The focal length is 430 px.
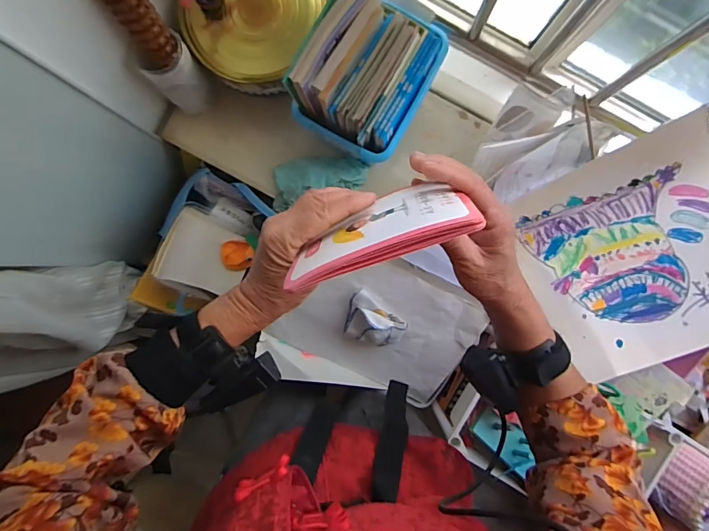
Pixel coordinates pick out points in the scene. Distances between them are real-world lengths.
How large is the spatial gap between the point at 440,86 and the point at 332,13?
1.049ft

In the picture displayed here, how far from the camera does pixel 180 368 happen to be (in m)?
0.35

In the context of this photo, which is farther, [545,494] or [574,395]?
[574,395]

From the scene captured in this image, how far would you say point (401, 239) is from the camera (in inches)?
11.32

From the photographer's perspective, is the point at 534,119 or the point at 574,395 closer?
the point at 574,395

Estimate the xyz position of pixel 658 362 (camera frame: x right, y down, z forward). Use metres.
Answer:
(0.409, 0.131, 0.566)

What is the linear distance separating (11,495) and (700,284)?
76.8 centimetres

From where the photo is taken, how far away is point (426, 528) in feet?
1.04

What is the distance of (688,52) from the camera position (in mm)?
812

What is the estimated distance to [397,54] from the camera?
2.132ft

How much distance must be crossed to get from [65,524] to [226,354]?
0.15 meters

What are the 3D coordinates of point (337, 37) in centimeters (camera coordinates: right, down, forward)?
(-2.4, -33.9, 63.6)

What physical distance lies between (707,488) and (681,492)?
0.03m

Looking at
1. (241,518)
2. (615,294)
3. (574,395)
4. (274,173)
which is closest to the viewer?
(241,518)

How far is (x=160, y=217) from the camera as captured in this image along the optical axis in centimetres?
97.5

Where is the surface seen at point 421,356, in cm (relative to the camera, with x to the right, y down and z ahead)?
(11.2, 15.2, 71.0)

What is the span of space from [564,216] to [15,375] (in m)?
0.95

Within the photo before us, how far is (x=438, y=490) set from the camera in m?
0.47

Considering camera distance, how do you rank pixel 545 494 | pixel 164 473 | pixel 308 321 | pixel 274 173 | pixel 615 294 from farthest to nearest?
pixel 164 473
pixel 274 173
pixel 308 321
pixel 615 294
pixel 545 494

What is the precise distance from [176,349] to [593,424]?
0.37 metres

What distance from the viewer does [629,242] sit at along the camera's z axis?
2.087 feet

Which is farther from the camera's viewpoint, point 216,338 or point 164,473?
point 164,473

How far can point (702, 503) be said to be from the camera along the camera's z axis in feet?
1.97
